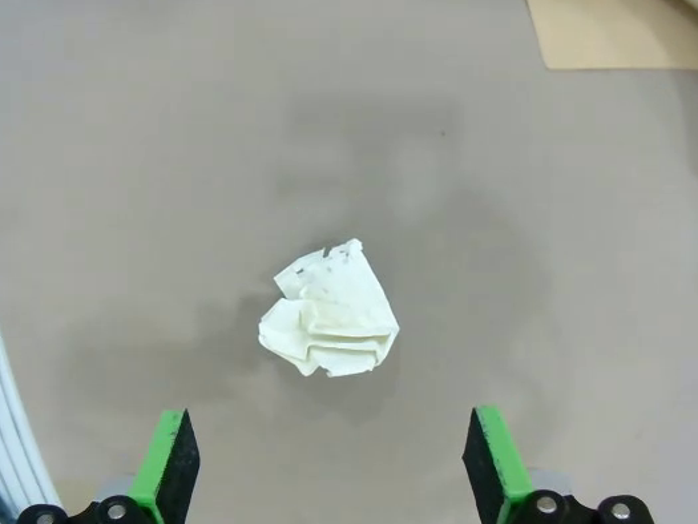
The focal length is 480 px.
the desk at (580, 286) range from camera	0.230 m
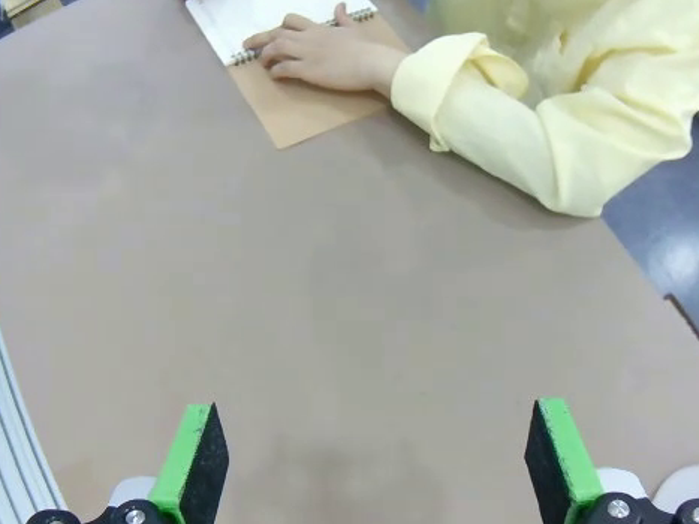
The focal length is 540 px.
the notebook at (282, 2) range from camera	0.641 m
